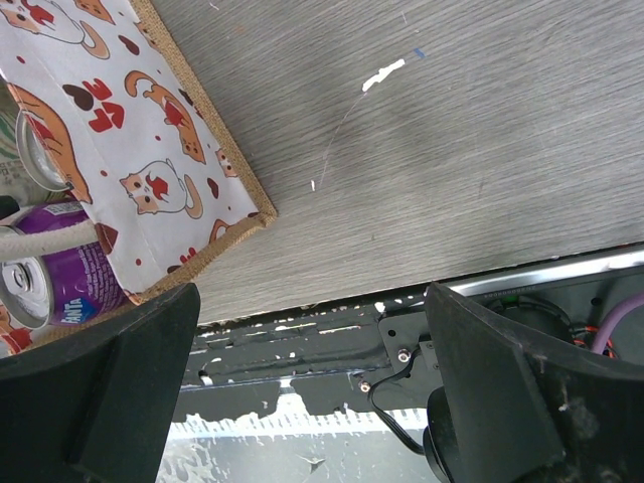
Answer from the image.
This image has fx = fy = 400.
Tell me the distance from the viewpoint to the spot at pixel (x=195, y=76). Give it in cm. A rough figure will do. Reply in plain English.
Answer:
The depth of the spot at pixel (x=195, y=76) is 30 cm.
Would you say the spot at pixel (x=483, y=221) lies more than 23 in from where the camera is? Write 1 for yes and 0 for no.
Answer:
0
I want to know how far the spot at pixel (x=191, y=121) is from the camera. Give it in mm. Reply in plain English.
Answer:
The camera sees the spot at pixel (x=191, y=121) at a depth of 283 mm.
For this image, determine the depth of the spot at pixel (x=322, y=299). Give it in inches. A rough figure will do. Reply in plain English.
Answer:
Seen from the camera, the spot at pixel (x=322, y=299) lies at a depth of 13 in.
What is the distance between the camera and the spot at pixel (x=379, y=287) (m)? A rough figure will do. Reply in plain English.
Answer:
Relative to the camera, the spot at pixel (x=379, y=287) sits at a depth of 0.31 m.
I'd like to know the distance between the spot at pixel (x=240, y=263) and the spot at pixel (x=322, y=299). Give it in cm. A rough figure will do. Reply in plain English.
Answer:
The distance separating the spot at pixel (x=240, y=263) and the spot at pixel (x=322, y=299) is roughly 8 cm.
